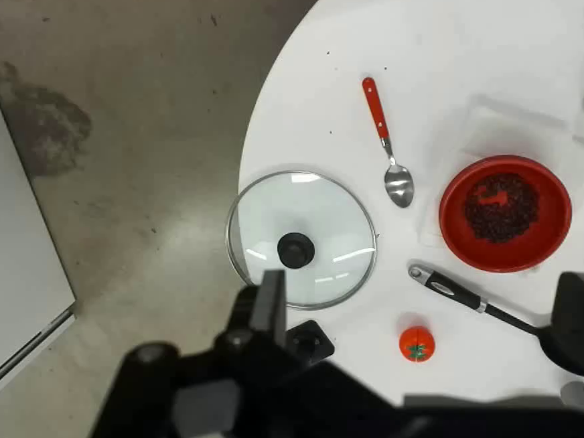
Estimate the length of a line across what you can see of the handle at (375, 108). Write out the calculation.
Physical size ~ 9.0 cm
Edges: (366, 77), (385, 139)
Apparent size = sqrt((385 - 366)**2 + (139 - 77)**2) = 65 px
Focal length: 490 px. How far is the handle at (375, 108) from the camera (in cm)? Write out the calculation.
Depth = focal length * physical size / apparent size = 490 * 9.0 / 65 = 67.8 cm
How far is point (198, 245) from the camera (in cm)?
169.4
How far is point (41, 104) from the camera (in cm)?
156.7
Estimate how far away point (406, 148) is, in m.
0.712
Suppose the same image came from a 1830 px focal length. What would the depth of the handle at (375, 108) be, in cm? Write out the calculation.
Depth = focal length * physical size / apparent size = 1830 * 9.0 / 65 = 253.4 cm
